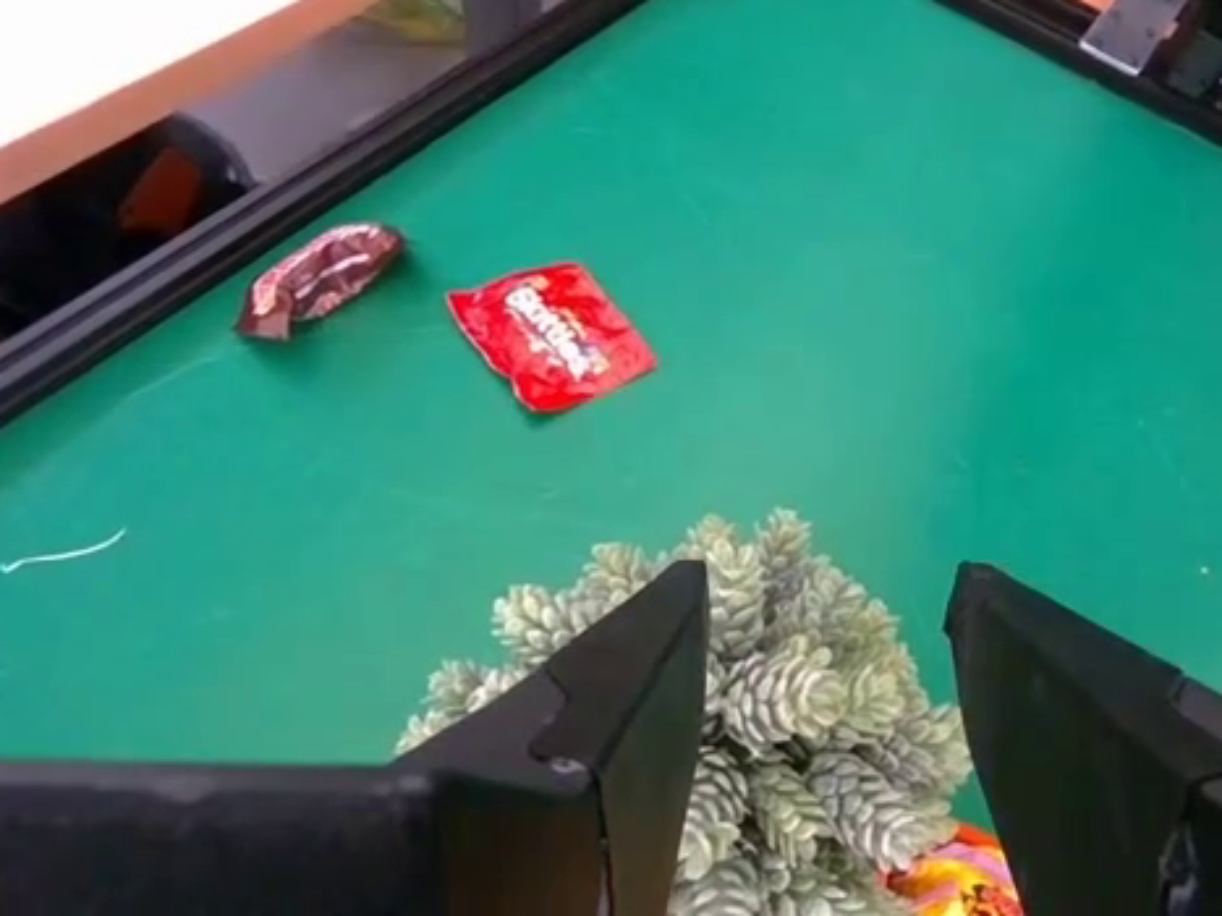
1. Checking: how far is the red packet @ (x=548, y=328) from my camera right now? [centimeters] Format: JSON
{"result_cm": 42.2}
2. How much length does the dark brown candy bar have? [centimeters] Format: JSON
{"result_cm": 8.4}
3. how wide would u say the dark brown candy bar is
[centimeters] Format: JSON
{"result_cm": 3.0}
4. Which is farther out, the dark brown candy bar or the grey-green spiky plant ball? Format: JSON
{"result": "dark brown candy bar"}
